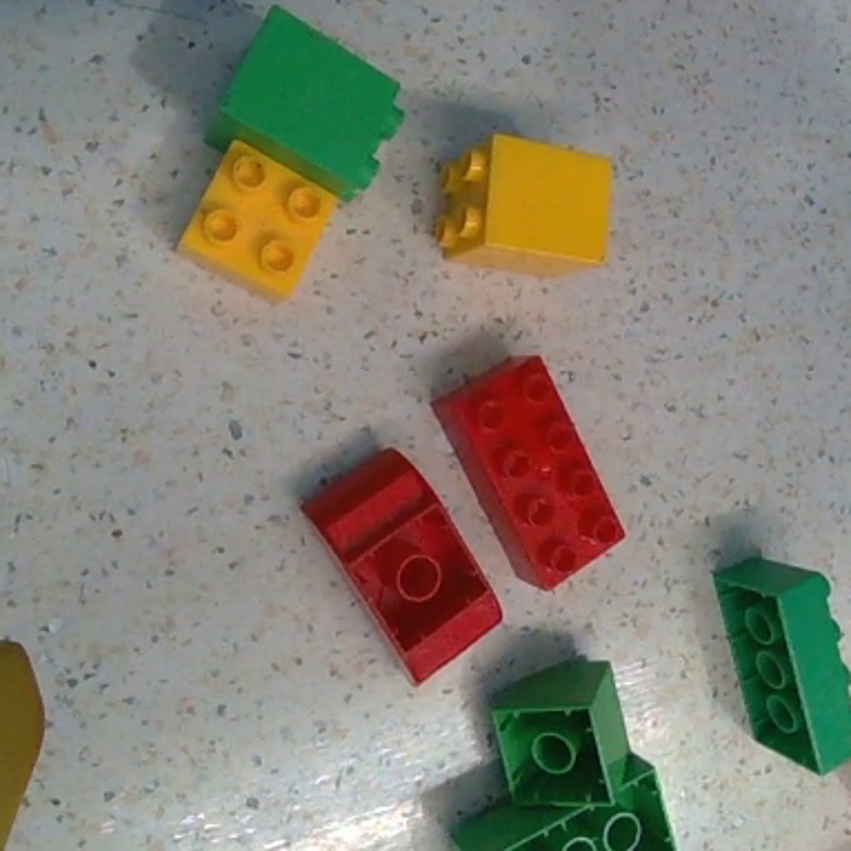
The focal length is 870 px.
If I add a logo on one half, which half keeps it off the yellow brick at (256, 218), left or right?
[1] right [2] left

1

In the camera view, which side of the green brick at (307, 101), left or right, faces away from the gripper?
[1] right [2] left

2

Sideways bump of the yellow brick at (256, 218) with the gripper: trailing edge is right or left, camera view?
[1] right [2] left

1

